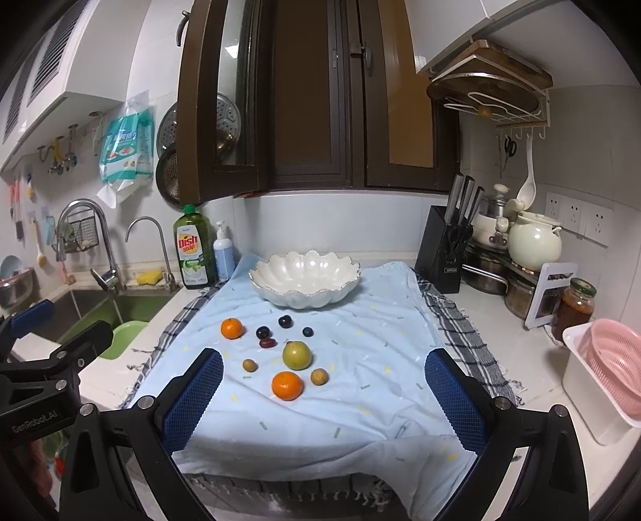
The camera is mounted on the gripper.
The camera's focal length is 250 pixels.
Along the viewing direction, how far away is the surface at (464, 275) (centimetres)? 68.0 centimetres
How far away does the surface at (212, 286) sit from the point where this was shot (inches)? 27.4 inches
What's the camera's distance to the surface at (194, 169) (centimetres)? 40.6 centimetres
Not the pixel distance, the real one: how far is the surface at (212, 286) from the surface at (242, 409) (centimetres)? 48.0 centimetres
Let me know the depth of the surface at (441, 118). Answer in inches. 26.5 inches
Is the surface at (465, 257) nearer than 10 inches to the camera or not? nope
